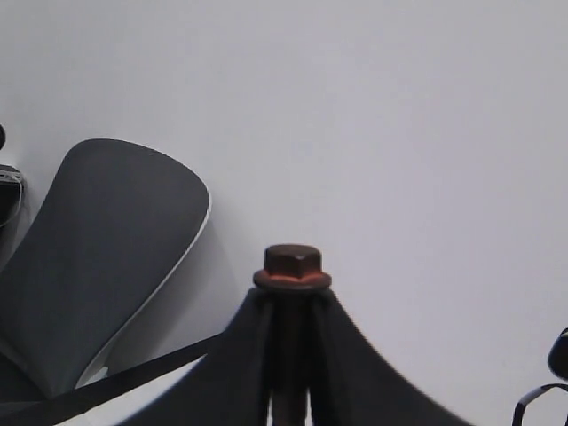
the spot at pixel x=531, y=244 depth from viewpoint - 0.632 m
the spot at pixel x=445, y=146 to the spot at pixel x=378, y=127 dist - 0.109 m
range to the spot at pixel x=456, y=302 - 0.686 m
depth at the spot at pixel x=445, y=146 - 0.670 m
spatial distance the spot at pixel x=496, y=344 to the spot at pixel x=275, y=78 - 0.565 m
estimated depth of the spot at pixel x=496, y=344 - 0.665 m
dist the spot at pixel x=531, y=244 to the spot at pixel x=456, y=302 - 0.139 m
